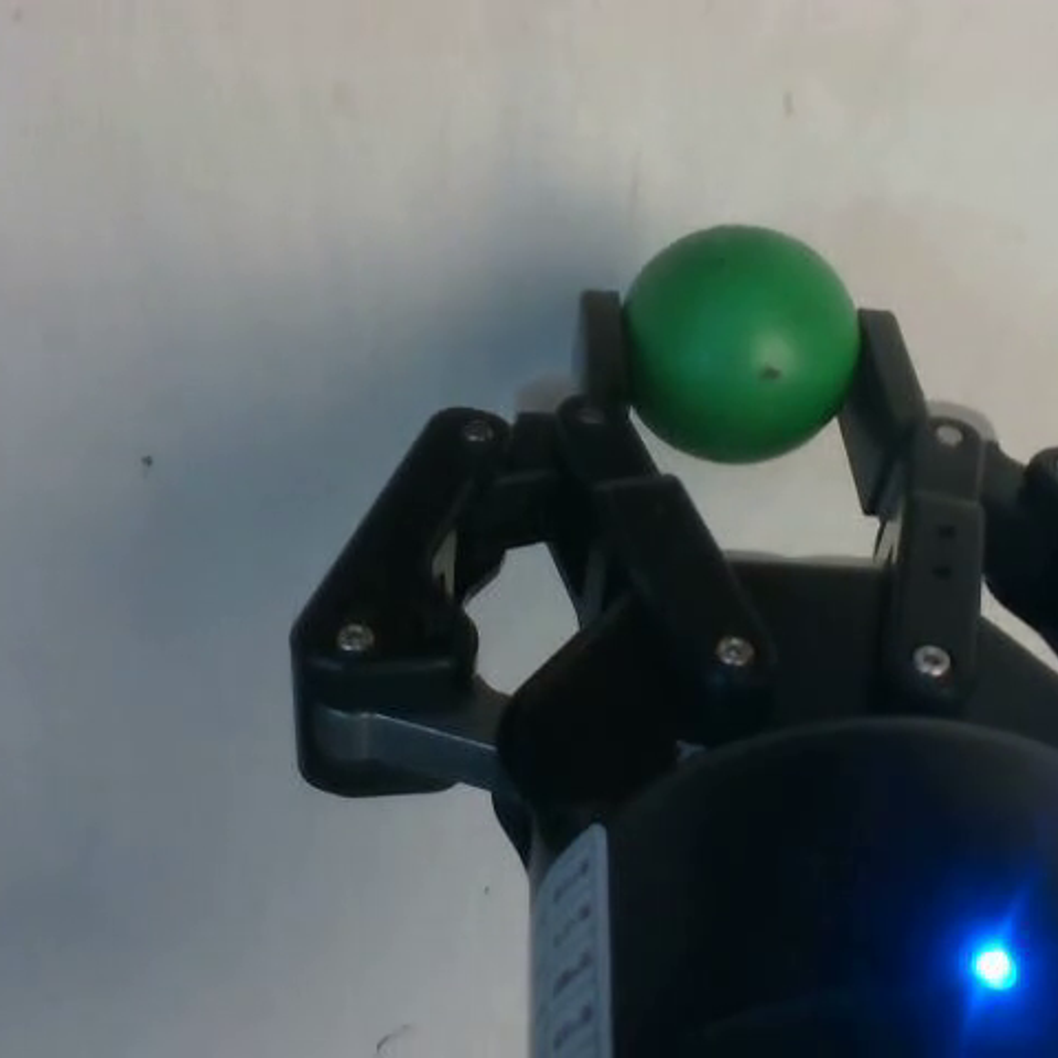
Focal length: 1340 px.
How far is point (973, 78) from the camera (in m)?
0.29
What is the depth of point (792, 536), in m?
0.35
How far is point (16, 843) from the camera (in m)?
0.38
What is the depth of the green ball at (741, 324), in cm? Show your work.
True size ≈ 3.8 cm
Endpoints: (735, 225), (751, 462)
Size in the image = √((751 − 735)² + (462 − 225)²) = 238 px
Depth = focal length × true size ÷ size in the image = 1340 × 3.8 ÷ 238 = 21.4 cm
